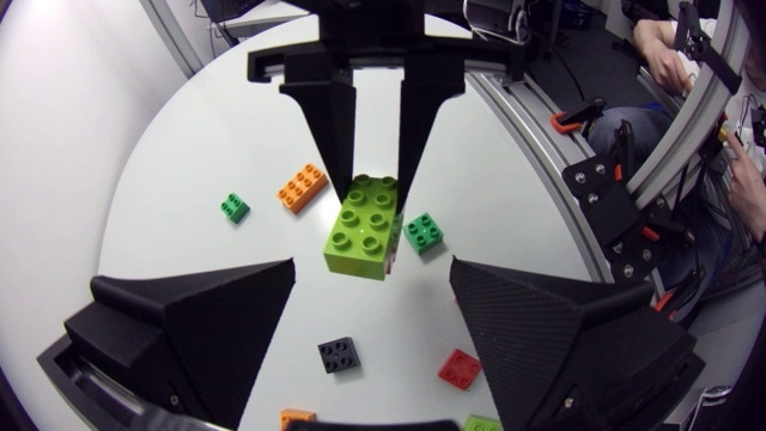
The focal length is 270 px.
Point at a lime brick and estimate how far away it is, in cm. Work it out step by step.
Pixel: (364, 228)
Edges: (335, 220), (393, 230)
Span in the image = sqrt((393 - 335)^2 + (230 - 220)^2) = 59 px
True span ≈ 3.2 cm
Depth = focal length * true span / span in the image = 270 * 3.2 / 59 = 14.6 cm
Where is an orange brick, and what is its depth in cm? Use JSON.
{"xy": [303, 187], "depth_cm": 33.2}
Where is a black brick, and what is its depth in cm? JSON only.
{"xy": [338, 352], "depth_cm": 22.7}
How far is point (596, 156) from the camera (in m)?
0.245
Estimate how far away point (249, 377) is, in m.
0.067
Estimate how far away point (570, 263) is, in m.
0.236
